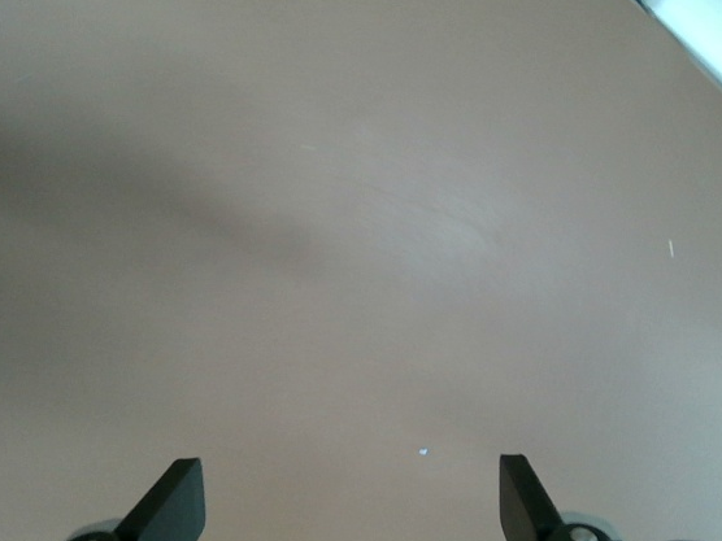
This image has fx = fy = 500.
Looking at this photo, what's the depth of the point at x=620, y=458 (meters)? 0.500 meters
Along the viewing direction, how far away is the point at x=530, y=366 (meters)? 0.458 meters
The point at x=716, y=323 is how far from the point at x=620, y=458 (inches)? 6.6 inches
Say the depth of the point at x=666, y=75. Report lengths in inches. 16.1 inches
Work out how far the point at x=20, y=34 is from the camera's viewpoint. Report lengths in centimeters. 34.3 centimeters
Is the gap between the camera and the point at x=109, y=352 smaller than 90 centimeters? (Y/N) Y
